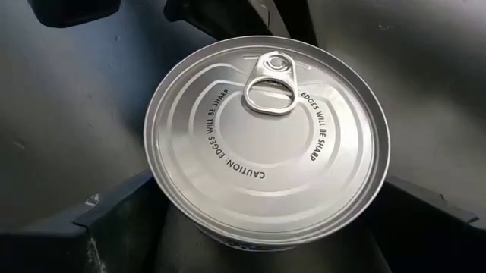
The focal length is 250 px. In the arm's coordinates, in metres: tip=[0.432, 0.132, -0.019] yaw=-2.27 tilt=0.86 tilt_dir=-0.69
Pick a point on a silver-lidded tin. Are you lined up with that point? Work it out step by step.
Silver-lidded tin: at (269, 158)
Going straight down, the gripper lands at: (266, 178)
Gap right in the image ≈ -0.001 m
Gap up in the image ≈ -0.003 m
Image right, in the arm's axes = (cos(yaw), sin(yaw)) = (cos(-2.27), sin(-2.27)) = (-0.644, -0.765)
Image up, in the arm's axes = (-sin(yaw), cos(yaw)) = (0.765, -0.644)
Move = gap right * image right + gap up * image up = -0.001 * (-0.644, -0.765) + (-0.003) * (0.765, -0.644) = (-0.002, 0.003) m
Goal = tip + move = (0.432, 0.132) + (-0.002, 0.003) = (0.430, 0.135) m
Length of the move = sqrt((-0.002)^2 + 0.003^2) = 0.004 m
Lined up (within 0.02 m)? 0.004 < 0.02, so yes
